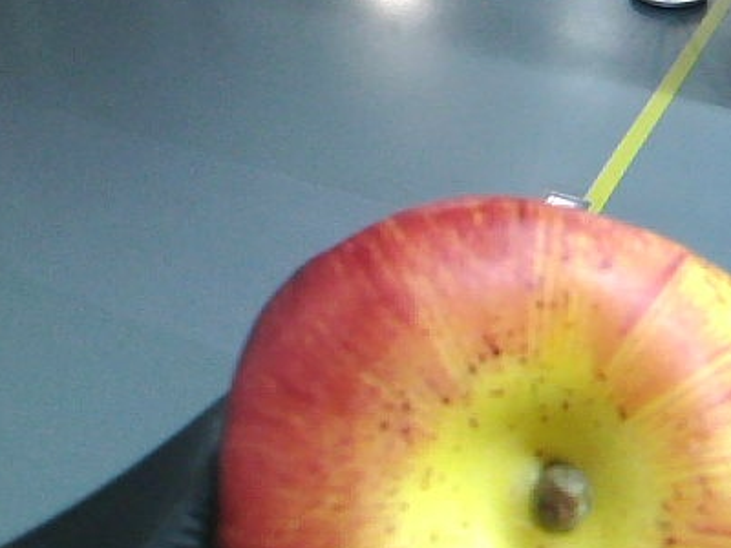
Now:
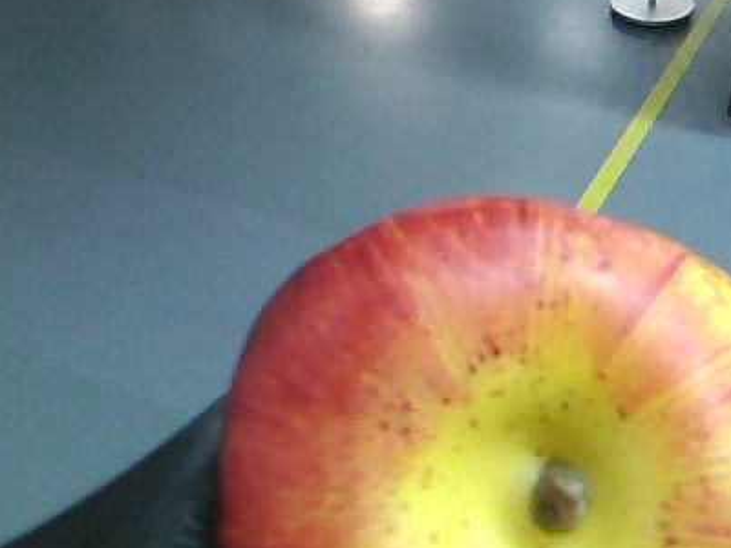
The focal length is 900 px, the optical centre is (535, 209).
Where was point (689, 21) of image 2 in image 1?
[706, 2]
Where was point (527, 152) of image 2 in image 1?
[551, 124]
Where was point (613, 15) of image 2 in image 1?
out of view
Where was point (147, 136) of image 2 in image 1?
[188, 107]
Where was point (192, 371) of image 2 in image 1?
[241, 319]
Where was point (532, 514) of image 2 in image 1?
moved
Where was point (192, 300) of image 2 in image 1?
[238, 256]
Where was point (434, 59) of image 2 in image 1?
[459, 38]
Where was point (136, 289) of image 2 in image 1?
[185, 245]
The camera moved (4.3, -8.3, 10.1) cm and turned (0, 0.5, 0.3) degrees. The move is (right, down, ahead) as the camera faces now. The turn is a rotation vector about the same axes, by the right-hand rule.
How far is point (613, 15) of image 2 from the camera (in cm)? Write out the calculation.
Match in image 1: out of view, so can't triangulate
Depth by eye ≈ 292.6 cm
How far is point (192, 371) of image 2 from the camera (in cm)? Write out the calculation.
Match in image 1: (241, 319)
Lens distortion: small
Corrected for the turn = (241, 319) rotated by (0, -0.5, -0.3) degrees = (233, 321)
Disparity in y = 321 - 371 = -50 px
Pixels from centre = 321 - 209 = 112 px
Depth = (focal length * move down - pixels from centre * move ahead) / disparity = (900 * (-8.3) - 112 * 10.1) / (-50) = (-7470 - 1131.2) / (-50) = -8601.2 / (-50) = 172.0 cm
